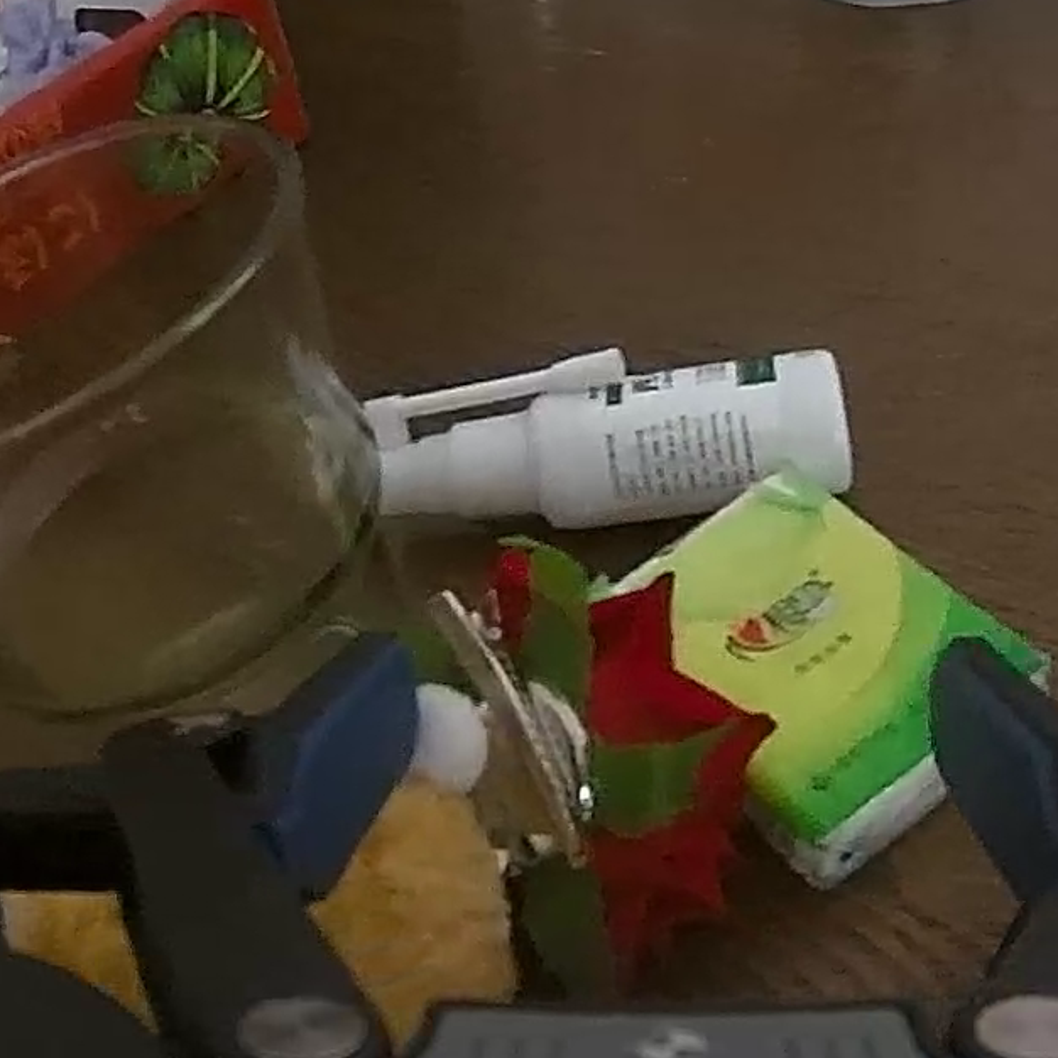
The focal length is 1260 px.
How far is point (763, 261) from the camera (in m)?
0.32
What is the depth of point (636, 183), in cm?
35.9
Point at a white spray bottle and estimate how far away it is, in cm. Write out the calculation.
Position in the image: (636, 438)
Endpoints: (597, 352), (620, 524)
Size in the image = √((620 − 597)² + (524 − 352)²) = 174 px
True size ≈ 3.5 cm
Depth = focal length × true size ÷ size in the image = 1260 × 3.5 ÷ 174 = 25.3 cm
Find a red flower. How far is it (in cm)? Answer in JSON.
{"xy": [653, 768], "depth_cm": 15.5}
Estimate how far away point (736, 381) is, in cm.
23.5
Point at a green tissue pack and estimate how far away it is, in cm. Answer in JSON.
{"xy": [830, 666], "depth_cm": 19.0}
